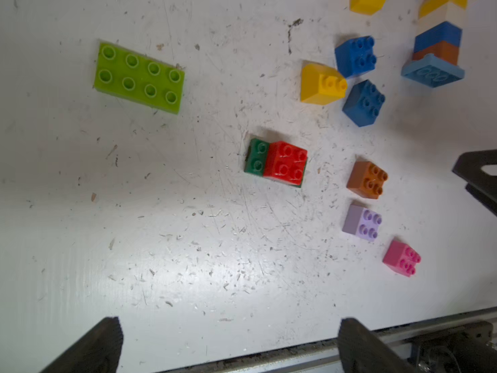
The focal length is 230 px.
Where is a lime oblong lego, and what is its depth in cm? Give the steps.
Pixel: (138, 77)
Edges: (132, 101), (146, 56)
Apparent size = sqrt((146 - 132)^2 + (101 - 56)^2) = 47 px
Physical size ≈ 3.4 cm
Depth = focal length * physical size / apparent size = 230 * 3.4 / 47 = 16.6 cm
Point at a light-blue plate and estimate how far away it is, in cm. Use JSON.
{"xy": [433, 72], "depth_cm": 26.6}
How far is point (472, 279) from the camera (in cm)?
37.1
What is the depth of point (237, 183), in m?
0.22
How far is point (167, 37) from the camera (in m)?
0.19
